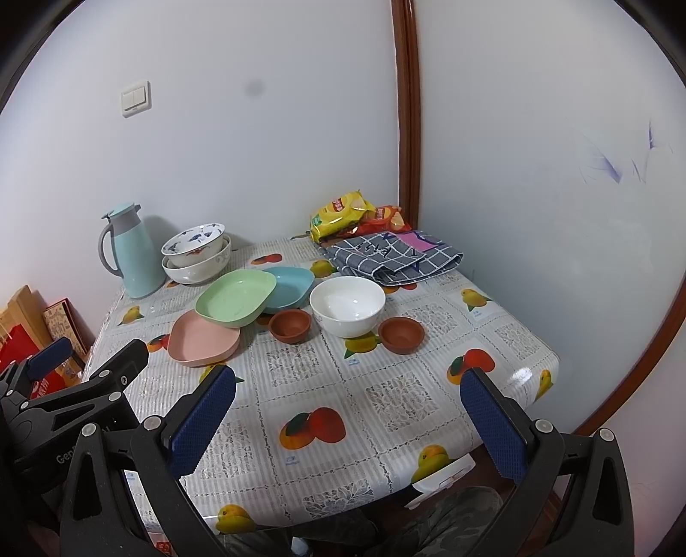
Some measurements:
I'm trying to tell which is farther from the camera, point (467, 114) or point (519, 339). Point (467, 114).
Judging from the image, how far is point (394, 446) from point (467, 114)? Around 733 mm.
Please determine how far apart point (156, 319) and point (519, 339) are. Around 735 mm.
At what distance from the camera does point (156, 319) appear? Around 472 mm.
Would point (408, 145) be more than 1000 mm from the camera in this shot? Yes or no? No.
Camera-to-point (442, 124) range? Around 617 mm.
